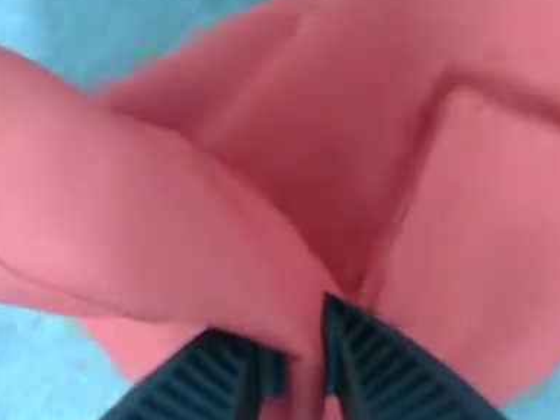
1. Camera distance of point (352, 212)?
16.7 centimeters
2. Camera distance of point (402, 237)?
16.6 centimeters
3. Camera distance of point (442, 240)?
17.1 centimeters
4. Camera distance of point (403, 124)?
16.6 centimeters
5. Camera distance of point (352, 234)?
16.8 centimeters
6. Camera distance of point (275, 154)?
16.8 centimeters
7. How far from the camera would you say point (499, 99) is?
17.0 centimeters
